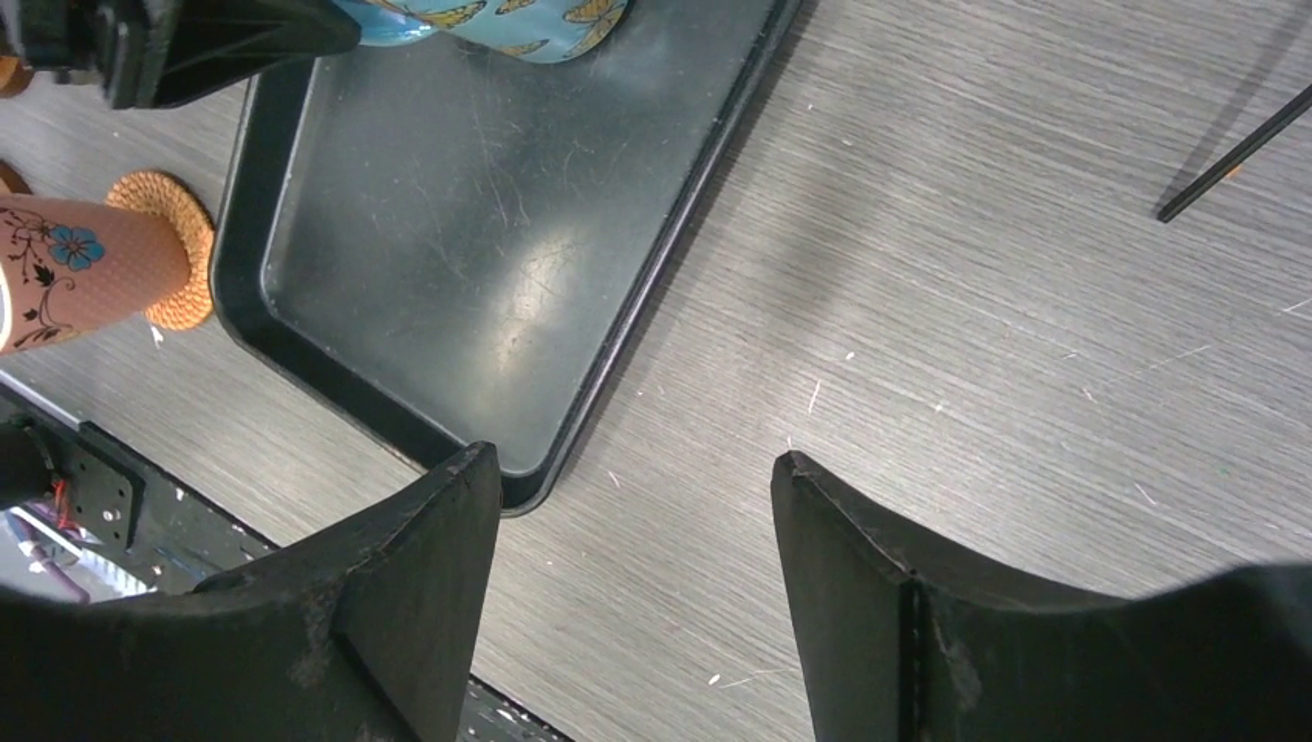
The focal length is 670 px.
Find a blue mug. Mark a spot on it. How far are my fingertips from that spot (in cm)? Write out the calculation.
Where the fingertips would meet: at (634, 460), depth ≈ 14.9 cm
Blue mug: at (543, 31), depth ≈ 26.4 cm
Ahead = object depth − fingertip depth = 26.4 − 14.9 = 11.5 cm
Right of the fingertips ≈ -3.8 cm
Down from the fingertips ≈ -15.6 cm
Straight-line distance = √(ahead² + right² + down²) = √(11.5² + (-3.8)² + (-15.6)²) = 19.7 cm
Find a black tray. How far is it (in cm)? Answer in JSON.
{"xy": [466, 184], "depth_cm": 34.2}
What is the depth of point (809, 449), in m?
0.316
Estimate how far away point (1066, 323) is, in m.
0.267
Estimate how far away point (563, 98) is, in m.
0.313
